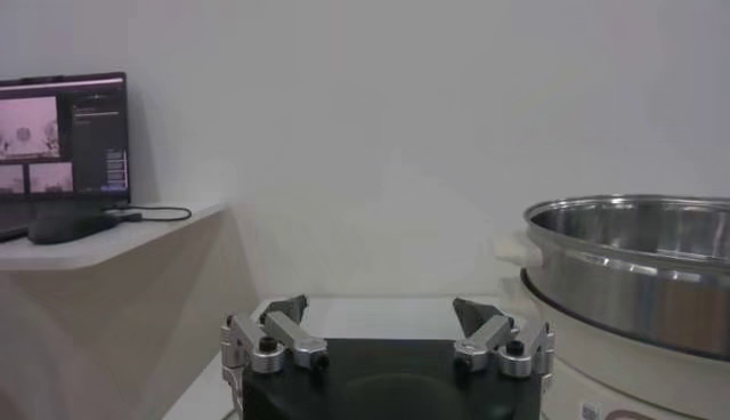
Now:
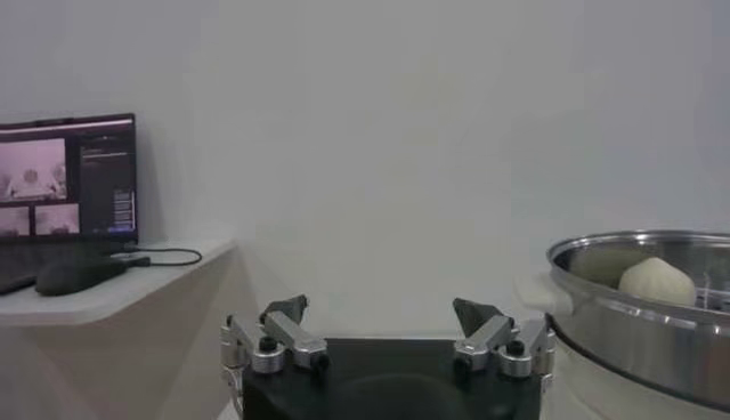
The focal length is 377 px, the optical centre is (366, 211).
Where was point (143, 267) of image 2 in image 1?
[134, 222]
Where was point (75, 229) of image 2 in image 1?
[69, 188]
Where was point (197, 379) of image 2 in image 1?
[191, 336]
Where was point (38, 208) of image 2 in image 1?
[31, 166]
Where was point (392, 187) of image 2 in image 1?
[383, 151]
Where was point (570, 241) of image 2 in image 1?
[549, 203]
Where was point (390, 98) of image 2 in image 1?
[382, 61]
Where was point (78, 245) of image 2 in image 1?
[71, 202]
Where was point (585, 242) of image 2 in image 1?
[564, 205]
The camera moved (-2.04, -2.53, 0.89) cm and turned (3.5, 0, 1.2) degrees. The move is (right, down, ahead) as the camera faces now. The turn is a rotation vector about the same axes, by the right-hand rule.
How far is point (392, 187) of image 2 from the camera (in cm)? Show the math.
In image 1: (383, 151)
Lens distortion: small
With the camera's turn undone = (383, 151) rotated by (-3.5, 0, -1.2) degrees = (382, 174)
Shift in y = 174 - 187 = -13 px
Pixels from centre = 174 - 211 = -37 px
Depth = (focal length * move down - pixels from centre * move ahead) / shift = (377 * (-2.53) - (-37) * 0.89) / (-13) = (-953.81 - (-32.93)) / (-13) = -920.88 / (-13) = 70.8 cm
